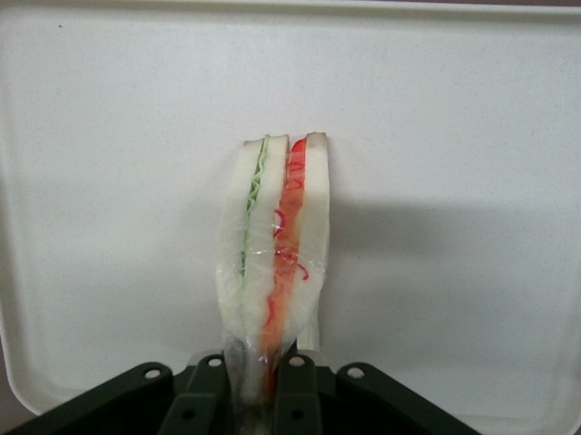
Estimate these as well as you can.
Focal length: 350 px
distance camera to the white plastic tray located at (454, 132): 19.7 centimeters
